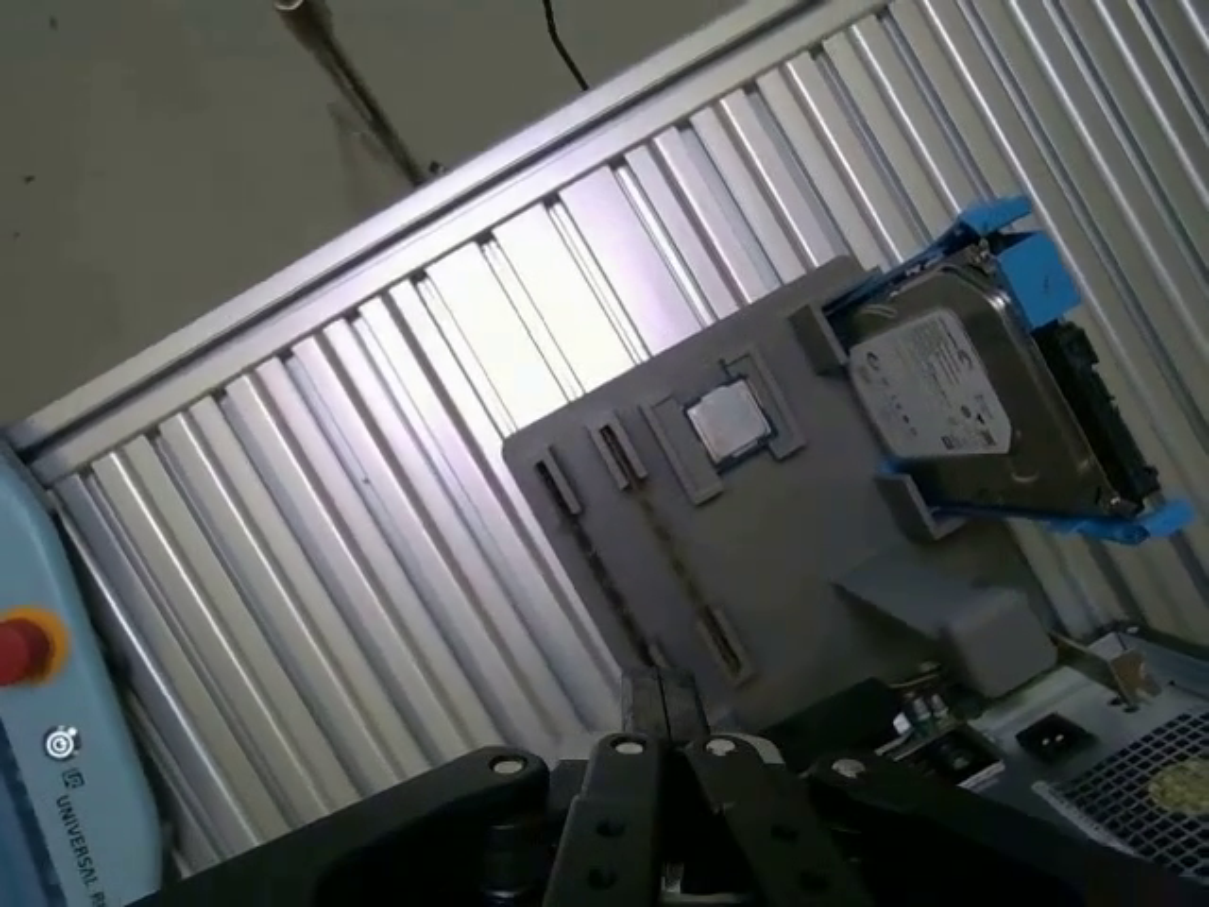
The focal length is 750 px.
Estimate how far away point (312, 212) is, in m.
1.133
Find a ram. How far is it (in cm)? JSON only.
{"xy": [601, 577], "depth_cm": 37.6}
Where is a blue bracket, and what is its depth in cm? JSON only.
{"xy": [1038, 278], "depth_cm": 22.7}
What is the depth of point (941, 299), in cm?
26.2
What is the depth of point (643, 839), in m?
0.085
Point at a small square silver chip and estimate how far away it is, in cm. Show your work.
Pixel: (728, 422)
Opposite edges: (712, 390), (747, 453)
Size in pixels = √((747 − 712)² + (453 − 390)²) = 72 px
Physical size ≈ 3.5 cm
Distance = focal length × physical size / size in pixels = 750 × 3.5 / 72 = 36.5 cm
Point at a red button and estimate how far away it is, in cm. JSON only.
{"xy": [21, 649], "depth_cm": 33.2}
